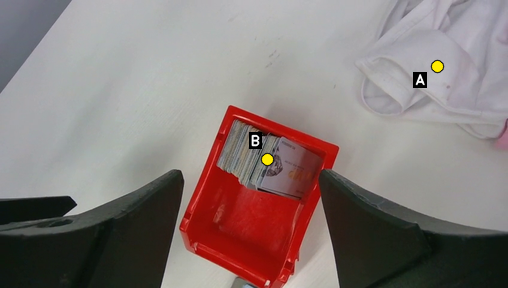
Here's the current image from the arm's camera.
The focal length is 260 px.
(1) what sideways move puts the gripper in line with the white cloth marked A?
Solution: Approximately 17.2cm right.
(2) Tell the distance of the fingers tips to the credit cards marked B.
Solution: The credit cards marked B is 11.0cm away.
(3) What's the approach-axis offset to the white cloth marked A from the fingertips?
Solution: Approximately 12.4cm.
